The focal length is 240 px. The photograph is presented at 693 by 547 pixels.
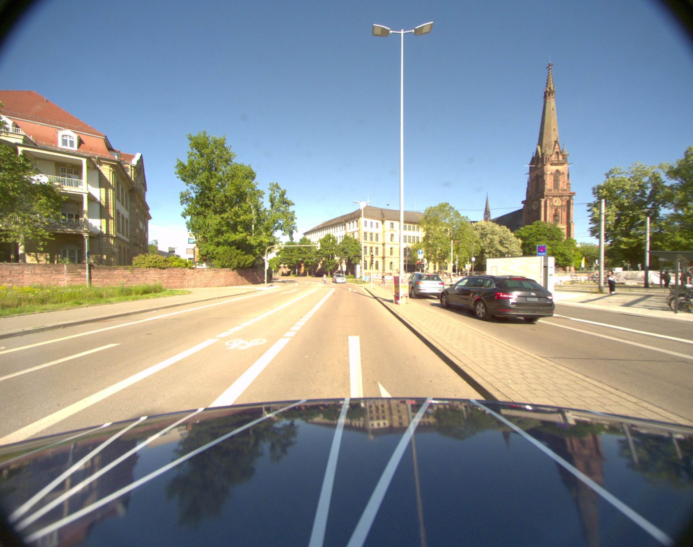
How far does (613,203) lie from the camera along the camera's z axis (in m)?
42.1

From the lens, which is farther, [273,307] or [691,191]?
[691,191]

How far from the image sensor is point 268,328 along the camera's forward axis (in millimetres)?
7803

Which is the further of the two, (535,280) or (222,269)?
(222,269)

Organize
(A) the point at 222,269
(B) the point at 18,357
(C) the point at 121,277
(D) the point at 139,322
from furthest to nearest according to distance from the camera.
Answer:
(A) the point at 222,269, (C) the point at 121,277, (D) the point at 139,322, (B) the point at 18,357

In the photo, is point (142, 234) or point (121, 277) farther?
point (142, 234)

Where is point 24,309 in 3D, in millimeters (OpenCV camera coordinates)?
(-13919, 1418, 10468)

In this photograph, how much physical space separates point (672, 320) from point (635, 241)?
44700 millimetres

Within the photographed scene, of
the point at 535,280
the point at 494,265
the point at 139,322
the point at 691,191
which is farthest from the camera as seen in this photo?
the point at 691,191

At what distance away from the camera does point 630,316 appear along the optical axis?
369 inches

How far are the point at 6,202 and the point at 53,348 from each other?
22282mm

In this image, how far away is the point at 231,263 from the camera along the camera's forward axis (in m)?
30.5

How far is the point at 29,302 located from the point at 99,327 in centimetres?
610

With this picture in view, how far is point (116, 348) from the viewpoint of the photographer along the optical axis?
5915 mm

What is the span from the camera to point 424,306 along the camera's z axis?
38.9 feet

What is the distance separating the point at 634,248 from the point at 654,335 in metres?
54.0

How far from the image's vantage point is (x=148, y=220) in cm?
6025

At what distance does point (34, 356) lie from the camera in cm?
555

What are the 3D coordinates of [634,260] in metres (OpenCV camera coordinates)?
(49.42, -2.76, 42.01)

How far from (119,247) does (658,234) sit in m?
78.6

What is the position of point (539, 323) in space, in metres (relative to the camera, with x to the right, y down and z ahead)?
(5.98, 1.48, 7.60)

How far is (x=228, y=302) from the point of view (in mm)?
15419

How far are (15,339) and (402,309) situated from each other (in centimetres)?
1206
